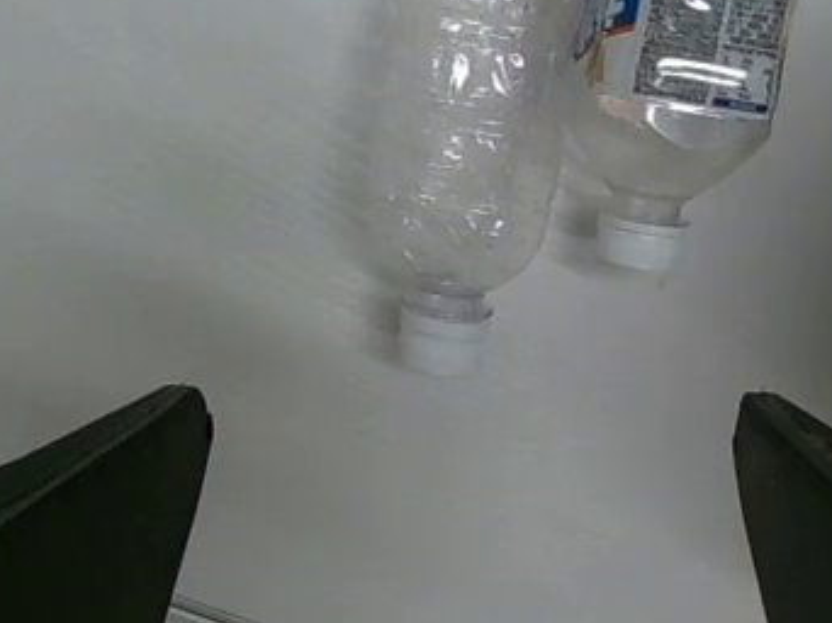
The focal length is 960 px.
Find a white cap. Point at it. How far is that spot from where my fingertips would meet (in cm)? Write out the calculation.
Where the fingertips would meet: pixel (465, 411), depth ~ 14.9 cm
White cap: pixel (628, 244), depth ~ 33.3 cm
Forward = object depth - fingertip depth = 33.3 - 14.9 = 18.4 cm
Right of the fingertips ~ 5.0 cm
Down from the fingertips ~ -3.7 cm
Straight-line distance = sqrt(forward**2 + right**2 + down**2) = sqrt(18.4**2 + 5.0**2 + (-3.7)**2) = 19.4 cm
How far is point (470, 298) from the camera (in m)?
0.345
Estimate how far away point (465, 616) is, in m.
0.411
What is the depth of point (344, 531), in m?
0.388
